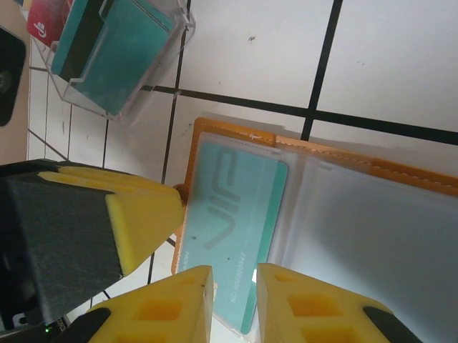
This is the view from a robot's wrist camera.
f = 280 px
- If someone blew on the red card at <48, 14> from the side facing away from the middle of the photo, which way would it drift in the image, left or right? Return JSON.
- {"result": "right"}
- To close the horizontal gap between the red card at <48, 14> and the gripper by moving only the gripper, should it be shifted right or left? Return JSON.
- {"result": "left"}
